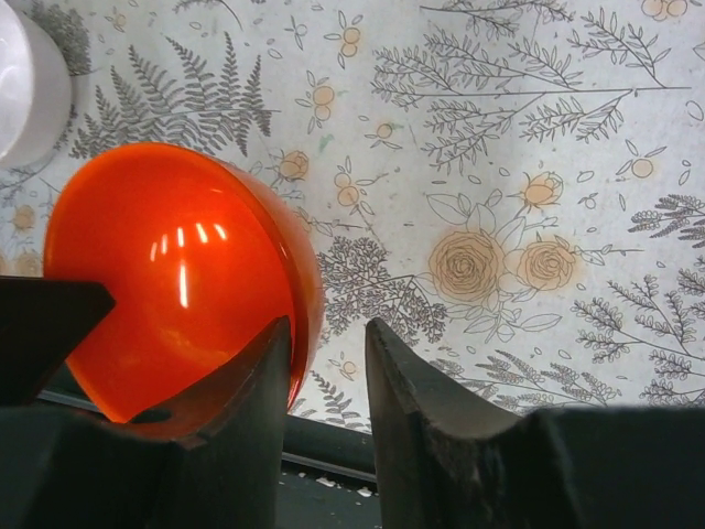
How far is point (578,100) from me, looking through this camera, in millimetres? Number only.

246

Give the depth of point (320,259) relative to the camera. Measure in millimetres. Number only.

287

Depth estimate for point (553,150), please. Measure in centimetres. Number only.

25.1

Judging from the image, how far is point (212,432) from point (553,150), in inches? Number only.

9.4

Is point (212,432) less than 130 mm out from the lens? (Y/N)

Y

